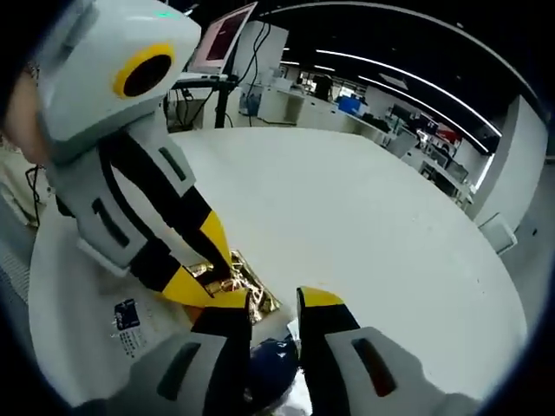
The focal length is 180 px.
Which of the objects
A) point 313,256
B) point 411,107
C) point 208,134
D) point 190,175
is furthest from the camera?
point 411,107

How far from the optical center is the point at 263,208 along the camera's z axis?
21.5 cm

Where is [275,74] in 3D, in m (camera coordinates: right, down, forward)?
(0.009, -2.842, 3.143)

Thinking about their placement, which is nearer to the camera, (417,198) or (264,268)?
(264,268)

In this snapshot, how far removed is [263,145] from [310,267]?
11.54 inches

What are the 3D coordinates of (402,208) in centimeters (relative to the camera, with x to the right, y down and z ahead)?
(26.2, -0.1, 31.1)

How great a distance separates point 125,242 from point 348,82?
6.236 meters

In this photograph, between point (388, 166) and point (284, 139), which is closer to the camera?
point (284, 139)

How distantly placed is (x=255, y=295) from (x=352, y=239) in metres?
0.136

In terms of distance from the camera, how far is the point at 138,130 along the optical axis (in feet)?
0.254

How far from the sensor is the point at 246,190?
9.31 inches

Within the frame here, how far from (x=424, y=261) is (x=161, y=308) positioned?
12.70 inches

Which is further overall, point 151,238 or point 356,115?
point 356,115

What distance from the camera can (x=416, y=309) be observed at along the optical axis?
13.5 cm

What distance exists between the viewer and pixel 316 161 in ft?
1.210

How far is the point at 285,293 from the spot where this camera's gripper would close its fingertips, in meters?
0.017

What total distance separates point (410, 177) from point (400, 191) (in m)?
0.256

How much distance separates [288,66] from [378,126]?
4.374 m

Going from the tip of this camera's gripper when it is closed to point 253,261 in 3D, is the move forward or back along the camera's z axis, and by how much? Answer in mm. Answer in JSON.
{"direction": "forward", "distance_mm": 28}

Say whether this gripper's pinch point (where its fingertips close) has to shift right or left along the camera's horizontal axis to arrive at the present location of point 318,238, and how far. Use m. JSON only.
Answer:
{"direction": "right", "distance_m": 0.037}

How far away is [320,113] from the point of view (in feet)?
7.656

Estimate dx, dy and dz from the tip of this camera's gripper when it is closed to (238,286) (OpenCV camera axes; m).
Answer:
(-0.039, 0.005, 0.005)

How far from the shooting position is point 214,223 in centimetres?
12.5

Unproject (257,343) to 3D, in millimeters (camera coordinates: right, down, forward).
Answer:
(-12, 92, 100)

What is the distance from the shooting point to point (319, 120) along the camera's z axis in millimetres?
2376

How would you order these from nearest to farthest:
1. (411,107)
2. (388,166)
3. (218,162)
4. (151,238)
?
(151,238) < (218,162) < (388,166) < (411,107)

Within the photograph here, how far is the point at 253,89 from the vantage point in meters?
3.233
